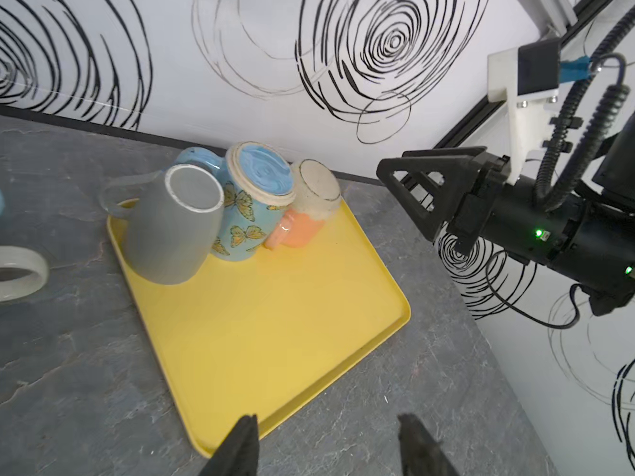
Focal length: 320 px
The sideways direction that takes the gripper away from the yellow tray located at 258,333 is right.
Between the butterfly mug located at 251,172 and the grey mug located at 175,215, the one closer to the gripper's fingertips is the grey mug.
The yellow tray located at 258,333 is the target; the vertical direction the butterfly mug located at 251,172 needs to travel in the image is down.
